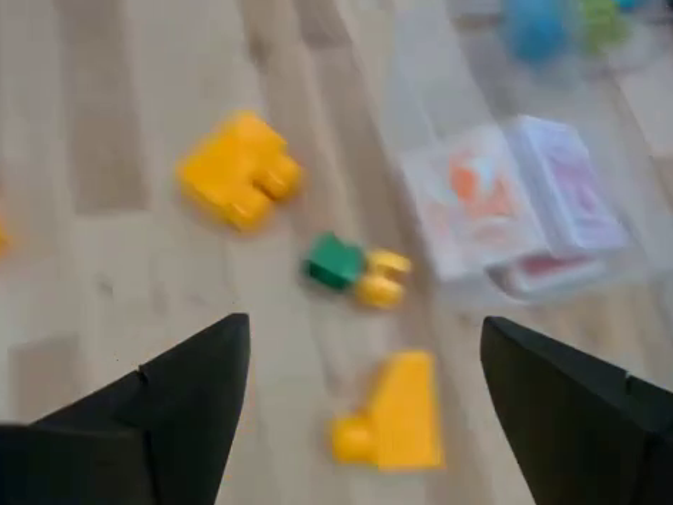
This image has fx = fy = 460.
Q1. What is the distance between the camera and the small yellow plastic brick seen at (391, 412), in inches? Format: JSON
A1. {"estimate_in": 10.2}

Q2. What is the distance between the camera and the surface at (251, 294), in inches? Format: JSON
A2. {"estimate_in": 11.7}

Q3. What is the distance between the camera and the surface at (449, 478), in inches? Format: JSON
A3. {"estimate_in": 11.2}

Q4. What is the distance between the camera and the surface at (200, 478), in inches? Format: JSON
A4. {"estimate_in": 3.0}

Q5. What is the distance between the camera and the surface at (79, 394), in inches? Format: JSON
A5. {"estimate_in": 10.3}

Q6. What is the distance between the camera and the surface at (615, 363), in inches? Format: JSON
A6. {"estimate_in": 12.9}

